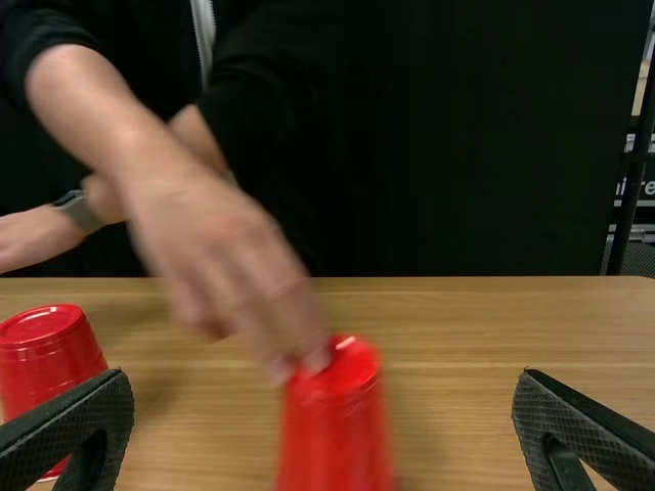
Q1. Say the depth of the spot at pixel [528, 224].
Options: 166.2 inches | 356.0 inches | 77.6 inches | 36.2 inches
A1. 36.2 inches

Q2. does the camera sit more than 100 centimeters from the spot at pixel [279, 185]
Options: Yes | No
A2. No

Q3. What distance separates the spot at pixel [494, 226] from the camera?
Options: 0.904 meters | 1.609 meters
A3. 0.904 meters

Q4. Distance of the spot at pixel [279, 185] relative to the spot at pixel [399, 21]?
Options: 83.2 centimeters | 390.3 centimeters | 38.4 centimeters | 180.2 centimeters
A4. 38.4 centimeters

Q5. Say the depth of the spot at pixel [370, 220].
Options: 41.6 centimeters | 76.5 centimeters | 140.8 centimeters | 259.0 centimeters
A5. 76.5 centimeters

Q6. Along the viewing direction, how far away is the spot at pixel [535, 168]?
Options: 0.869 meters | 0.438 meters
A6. 0.869 meters

